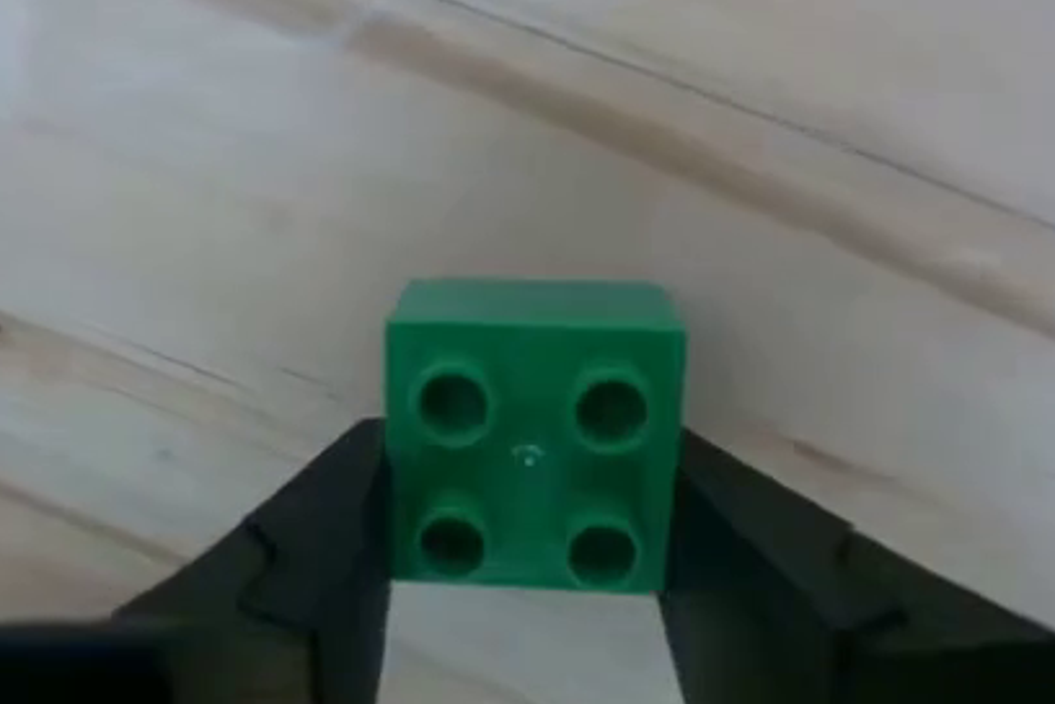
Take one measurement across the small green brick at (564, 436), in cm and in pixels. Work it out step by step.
Real size: about 3.0 cm
Edge pixels: (385, 430), (677, 440)
Apparent size = sqrt((677 - 385)^2 + (440 - 430)^2) = 292 px
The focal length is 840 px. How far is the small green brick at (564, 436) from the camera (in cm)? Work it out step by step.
Depth = focal length * real size / apparent size = 840 * 3.0 / 292 = 8.6 cm
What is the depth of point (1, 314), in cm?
11.6
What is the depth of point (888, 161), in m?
0.10
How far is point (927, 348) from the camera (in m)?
0.10
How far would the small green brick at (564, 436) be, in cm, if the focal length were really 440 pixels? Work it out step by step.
Depth = focal length * real size / apparent size = 440 * 3.0 / 292 = 4.5 cm
